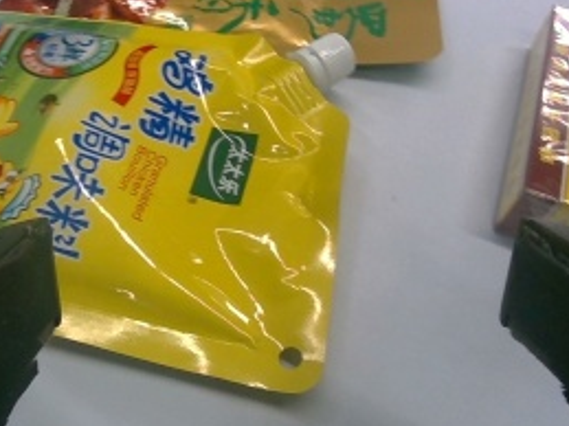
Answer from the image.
Which is closer to the camera if you compare the spot at pixel (16, 258) and the spot at pixel (396, 95)?
the spot at pixel (16, 258)
Looking at this photo, would you say the spot at pixel (343, 126) is nearer to the camera than the spot at pixel (389, 422)?
no
The spot at pixel (163, 170) and the spot at pixel (548, 304): which one is nearer to the camera?
the spot at pixel (548, 304)
Can you tell how far the spot at pixel (501, 383) is from the camera?
15.2 centimetres
What is the true 3D distance from the spot at pixel (163, 170) to the spot at pixel (389, 422)?
10.9 centimetres
